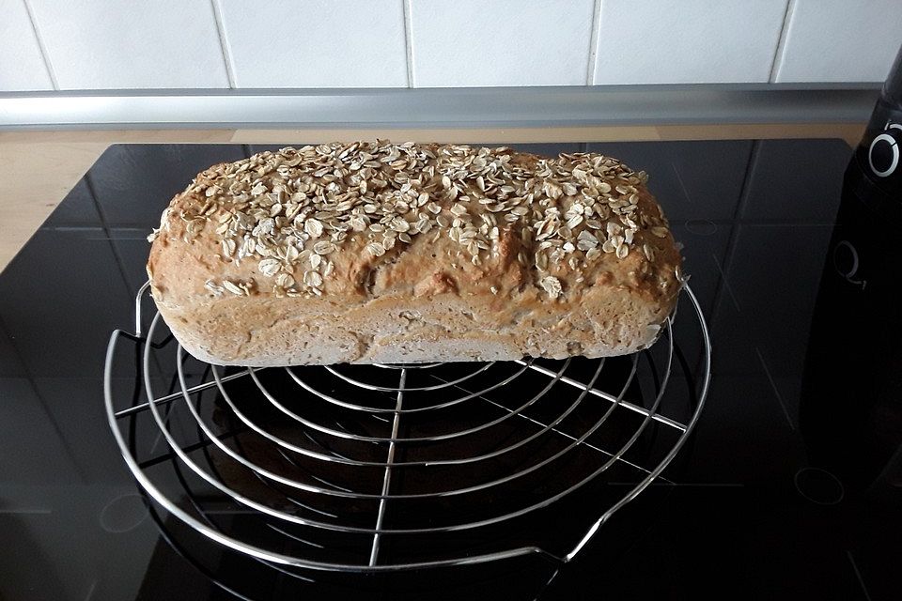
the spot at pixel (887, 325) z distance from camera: 61.6 centimeters
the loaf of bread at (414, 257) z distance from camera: 52.5 centimeters
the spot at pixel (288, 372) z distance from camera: 57.9 centimeters
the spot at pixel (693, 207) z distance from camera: 72.2 centimeters
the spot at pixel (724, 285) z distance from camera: 64.7 centimeters
